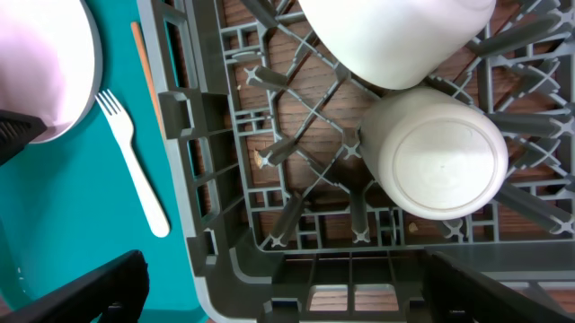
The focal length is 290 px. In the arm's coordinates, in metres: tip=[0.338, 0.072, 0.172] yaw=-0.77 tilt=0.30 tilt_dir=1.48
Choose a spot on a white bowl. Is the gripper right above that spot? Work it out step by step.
White bowl: pixel (434, 148)
Spot straight below the gripper: (321, 168)
Offset right in the picture ≈ 0.058 m
Offset up in the picture ≈ 0.033 m
Picture right, in the arm's axes = (cos(yaw), sin(yaw)) = (cos(-0.77), sin(-0.77)) = (0.718, -0.696)
Picture up, in the arm's axes = (-sin(yaw), cos(yaw)) = (0.696, 0.718)
Move = offset right × picture right + offset up × picture up = 0.058 × (0.718, -0.696) + 0.033 × (0.696, 0.718) = (0.065, -0.017) m
New position = tip + move = (0.338, 0.072) + (0.065, -0.017) = (0.403, 0.055) m
Distance to move = √(0.065² + (-0.017)²) = 0.067 m
Lined up (within 0.02 m)? 0.067 ≥ 0.02, so no
